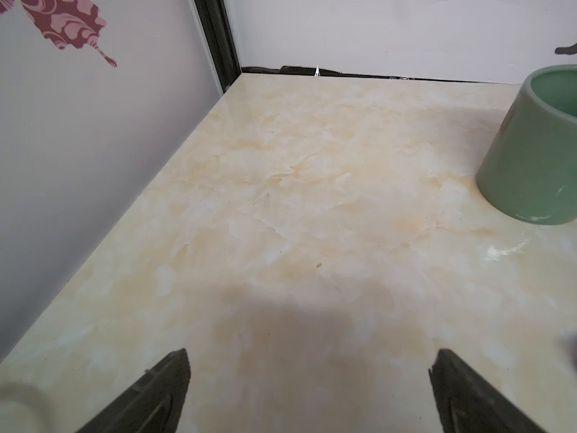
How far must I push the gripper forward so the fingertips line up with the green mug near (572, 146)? 3.7 inches ahead.
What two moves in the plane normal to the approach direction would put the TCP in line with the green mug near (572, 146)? 6.3 inches to the right and 2.2 inches up in the gripper frame.
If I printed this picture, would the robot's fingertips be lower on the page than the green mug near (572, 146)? Yes.
